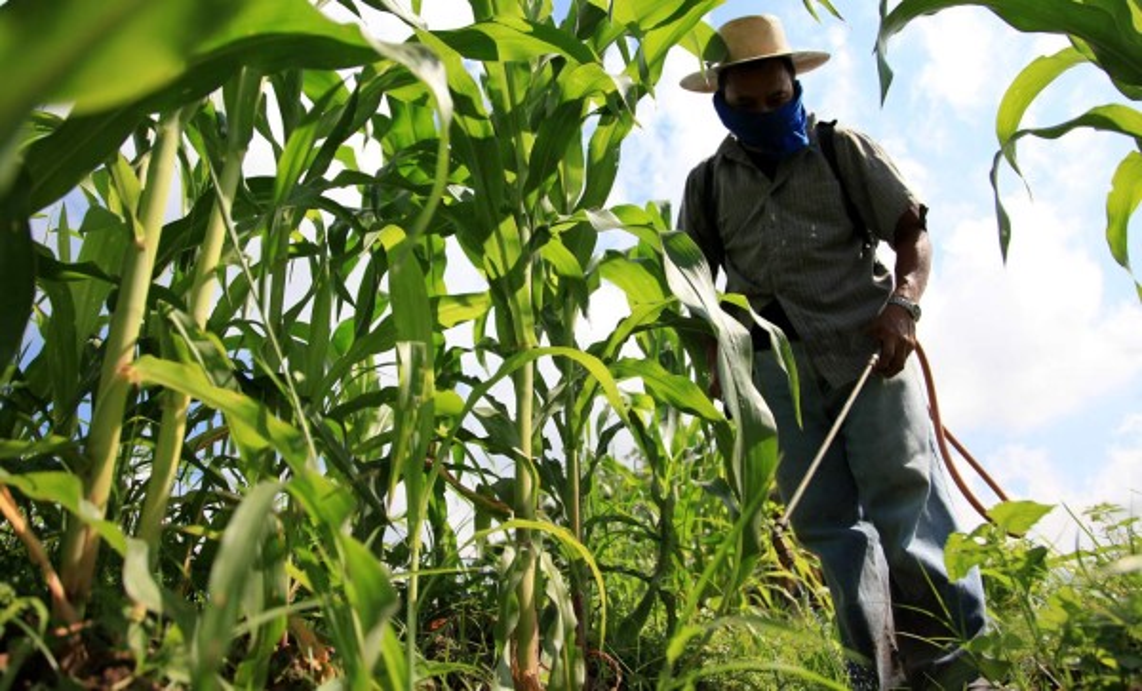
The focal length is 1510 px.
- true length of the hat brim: 0.37 metres.
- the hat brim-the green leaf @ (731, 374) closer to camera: The green leaf.
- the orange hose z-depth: 3.59 metres.
